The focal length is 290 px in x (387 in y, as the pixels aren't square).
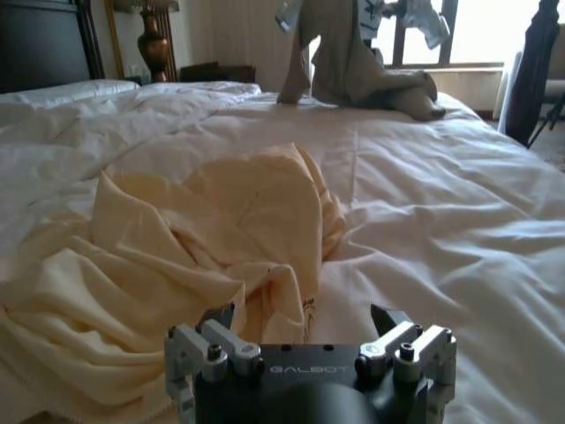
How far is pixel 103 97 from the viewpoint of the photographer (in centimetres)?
113.0

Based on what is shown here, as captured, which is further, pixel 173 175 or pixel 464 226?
pixel 173 175

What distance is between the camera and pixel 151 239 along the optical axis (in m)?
0.330

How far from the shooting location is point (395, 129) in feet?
2.755

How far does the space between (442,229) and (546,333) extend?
16.2 cm

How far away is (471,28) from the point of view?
3.805 m

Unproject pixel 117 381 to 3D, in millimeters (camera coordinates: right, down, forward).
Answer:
(-133, 97, 225)

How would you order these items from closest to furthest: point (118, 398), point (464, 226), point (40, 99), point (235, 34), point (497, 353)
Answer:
point (118, 398) → point (497, 353) → point (464, 226) → point (40, 99) → point (235, 34)

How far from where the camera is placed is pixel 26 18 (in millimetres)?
1470

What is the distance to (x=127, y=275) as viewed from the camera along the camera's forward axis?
0.297 m

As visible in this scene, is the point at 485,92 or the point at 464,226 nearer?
the point at 464,226

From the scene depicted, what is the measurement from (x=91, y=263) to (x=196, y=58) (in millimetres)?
3181

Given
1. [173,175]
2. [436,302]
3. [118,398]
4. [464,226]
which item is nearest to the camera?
[118,398]

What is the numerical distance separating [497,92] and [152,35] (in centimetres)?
409.6

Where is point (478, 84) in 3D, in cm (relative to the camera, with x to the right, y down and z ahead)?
(254.8, -132.2, 377.3)

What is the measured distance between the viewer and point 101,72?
186.6 cm

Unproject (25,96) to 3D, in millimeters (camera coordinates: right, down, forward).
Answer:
(-1139, -396, 1246)

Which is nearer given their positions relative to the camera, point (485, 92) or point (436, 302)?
point (436, 302)

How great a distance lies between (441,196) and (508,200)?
105 millimetres

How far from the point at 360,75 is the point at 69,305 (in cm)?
125.0

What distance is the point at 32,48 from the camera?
4.919 ft

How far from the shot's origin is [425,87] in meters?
1.131

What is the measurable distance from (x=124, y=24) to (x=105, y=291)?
7.814ft
